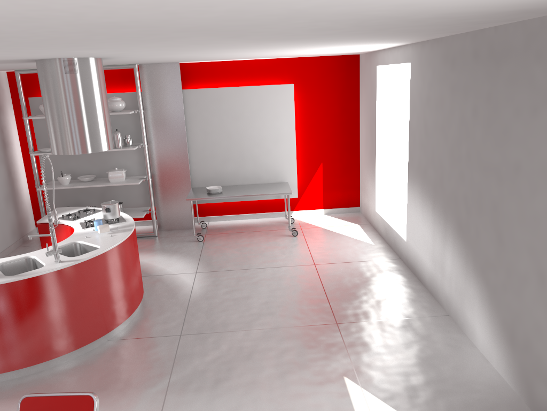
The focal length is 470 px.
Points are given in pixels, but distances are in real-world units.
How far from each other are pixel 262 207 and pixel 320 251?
1.90 m

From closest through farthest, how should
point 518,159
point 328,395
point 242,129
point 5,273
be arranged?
point 518,159 → point 328,395 → point 5,273 → point 242,129

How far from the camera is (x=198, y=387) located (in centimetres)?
373

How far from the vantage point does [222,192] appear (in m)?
7.15

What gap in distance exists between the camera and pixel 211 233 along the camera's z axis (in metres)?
7.47

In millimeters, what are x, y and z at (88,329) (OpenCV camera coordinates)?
(-1655, 1110, 4235)

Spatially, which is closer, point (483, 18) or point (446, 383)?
point (483, 18)

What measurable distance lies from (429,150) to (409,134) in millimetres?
621

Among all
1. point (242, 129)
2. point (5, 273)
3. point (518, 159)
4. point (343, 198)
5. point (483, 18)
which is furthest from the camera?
point (343, 198)

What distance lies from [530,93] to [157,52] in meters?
3.23

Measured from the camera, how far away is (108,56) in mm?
4741

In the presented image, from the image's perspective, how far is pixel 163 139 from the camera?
7316 millimetres

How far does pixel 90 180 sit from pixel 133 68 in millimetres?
1811

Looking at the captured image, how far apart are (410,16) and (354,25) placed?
429mm

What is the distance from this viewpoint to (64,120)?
4.79 metres

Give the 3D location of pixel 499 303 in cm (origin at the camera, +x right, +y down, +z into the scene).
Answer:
(174, 75, 364)

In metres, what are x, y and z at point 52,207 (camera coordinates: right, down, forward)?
(-3.53, 0.03, 7.55)

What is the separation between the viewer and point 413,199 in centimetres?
543

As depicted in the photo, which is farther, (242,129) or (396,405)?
(242,129)

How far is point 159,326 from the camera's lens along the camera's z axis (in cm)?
470

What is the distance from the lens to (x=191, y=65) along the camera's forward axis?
24.3 ft

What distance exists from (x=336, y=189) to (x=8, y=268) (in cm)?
524
